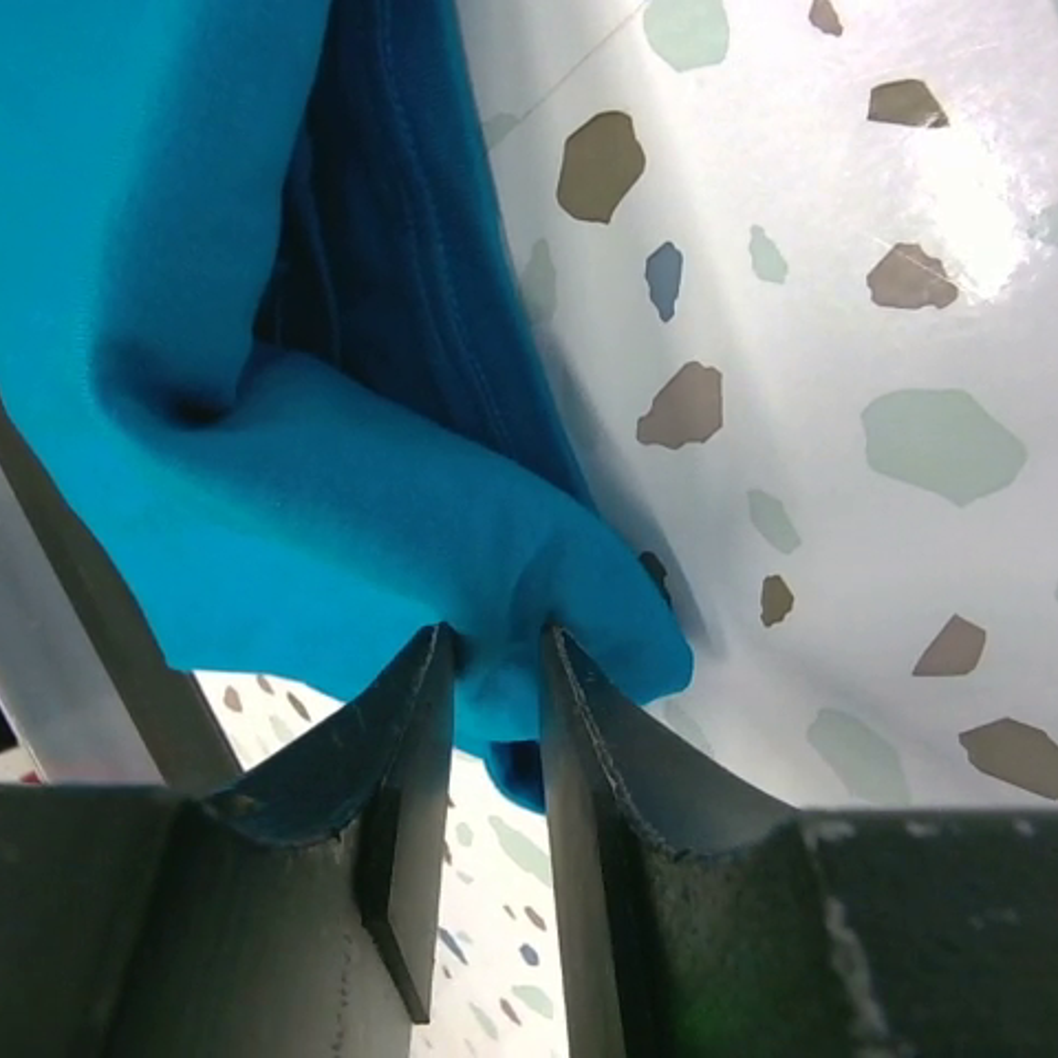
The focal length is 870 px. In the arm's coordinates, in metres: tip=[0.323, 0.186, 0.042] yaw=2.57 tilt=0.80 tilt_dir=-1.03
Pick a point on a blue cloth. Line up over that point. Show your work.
Blue cloth: at (221, 208)
Where the gripper would land: (492, 646)
Gap right in the image ≈ -0.032 m
Gap up in the image ≈ 0.070 m
Image right, in the arm's axes = (cos(yaw), sin(yaw)) = (cos(2.57), sin(2.57)) = (-0.841, 0.541)
Image up, in the arm's axes = (-sin(yaw), cos(yaw)) = (-0.541, -0.841)
Move = gap right × image right + gap up × image up = -0.032 × (-0.841, 0.541) + 0.070 × (-0.541, -0.841) = (-0.011, -0.076) m
Target = tip + move = (0.323, 0.186) + (-0.011, -0.076) = (0.312, 0.110) m
Distance to move = √((-0.011)² + (-0.076)²) = 0.077 m
Lined up before moving (within 0.02 m)? 0.077 ≥ 0.02, so no
